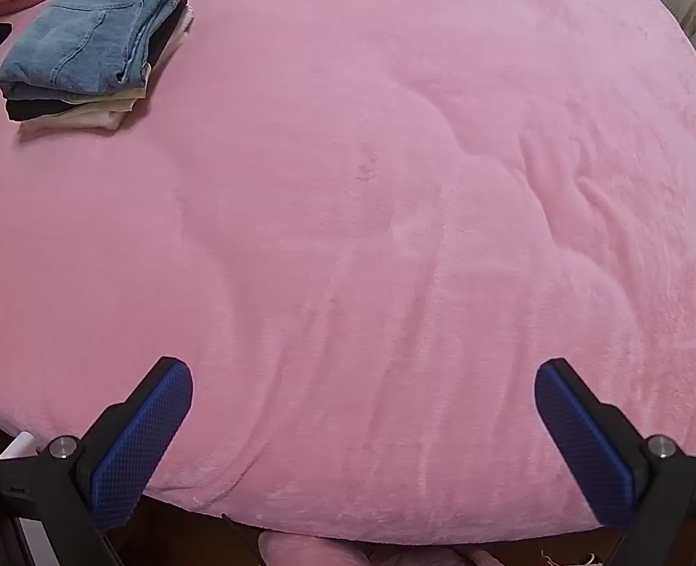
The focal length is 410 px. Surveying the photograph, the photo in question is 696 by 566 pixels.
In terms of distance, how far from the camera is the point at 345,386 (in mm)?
498

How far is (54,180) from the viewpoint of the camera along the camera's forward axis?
2.028 feet

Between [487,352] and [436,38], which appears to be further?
[436,38]

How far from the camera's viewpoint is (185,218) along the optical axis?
22.90 inches

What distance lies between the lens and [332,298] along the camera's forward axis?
1.755ft

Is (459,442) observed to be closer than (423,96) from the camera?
Yes

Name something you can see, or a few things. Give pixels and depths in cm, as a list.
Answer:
- bed (377, 148): 61.0 cm

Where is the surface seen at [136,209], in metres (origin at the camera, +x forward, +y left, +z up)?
(0.590, 0.344, 0.111)

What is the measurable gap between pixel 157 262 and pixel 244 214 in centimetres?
15.1

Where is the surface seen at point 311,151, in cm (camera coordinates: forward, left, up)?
(61.2, 5.9, 20.4)

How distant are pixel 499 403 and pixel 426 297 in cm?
17.1

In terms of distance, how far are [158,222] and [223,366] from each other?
0.250 metres

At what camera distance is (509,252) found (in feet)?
1.805

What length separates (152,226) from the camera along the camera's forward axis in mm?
579

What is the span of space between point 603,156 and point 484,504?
60.2 centimetres

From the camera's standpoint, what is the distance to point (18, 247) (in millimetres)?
576

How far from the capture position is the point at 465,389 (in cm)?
49.2
